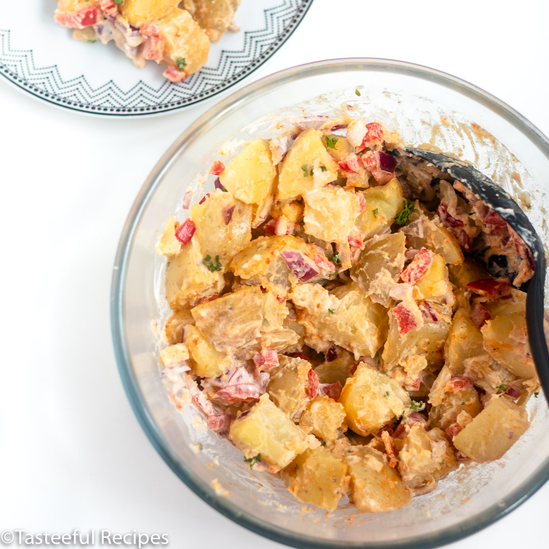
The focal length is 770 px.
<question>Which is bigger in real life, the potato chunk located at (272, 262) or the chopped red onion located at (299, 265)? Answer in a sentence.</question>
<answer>Measured along its longest side, the larger of the potato chunk located at (272, 262) and the chopped red onion located at (299, 265) is the potato chunk.</answer>
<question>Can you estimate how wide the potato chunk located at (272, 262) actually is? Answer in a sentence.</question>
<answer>The span of the potato chunk located at (272, 262) from edge to edge is 1.1 inches.</answer>
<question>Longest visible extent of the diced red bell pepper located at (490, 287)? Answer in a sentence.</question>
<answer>The longest measurement of the diced red bell pepper located at (490, 287) is around 0.8 inches.</answer>
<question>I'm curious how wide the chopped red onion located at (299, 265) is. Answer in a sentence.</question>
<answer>The chopped red onion located at (299, 265) is roughly 0.4 inches across.</answer>
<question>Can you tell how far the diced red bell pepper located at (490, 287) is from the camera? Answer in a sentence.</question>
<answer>The distance between the lens and the diced red bell pepper located at (490, 287) is 15.0 inches.</answer>
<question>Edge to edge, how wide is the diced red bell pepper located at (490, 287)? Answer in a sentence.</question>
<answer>The diced red bell pepper located at (490, 287) is roughly 0.4 inches across.</answer>
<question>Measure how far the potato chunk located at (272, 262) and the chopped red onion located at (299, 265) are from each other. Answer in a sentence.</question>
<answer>The Euclidean distance from the potato chunk located at (272, 262) to the chopped red onion located at (299, 265) measures 0.5 inches.</answer>
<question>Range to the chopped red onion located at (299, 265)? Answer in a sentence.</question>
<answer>The camera sees the chopped red onion located at (299, 265) at a depth of 14.2 inches.</answer>
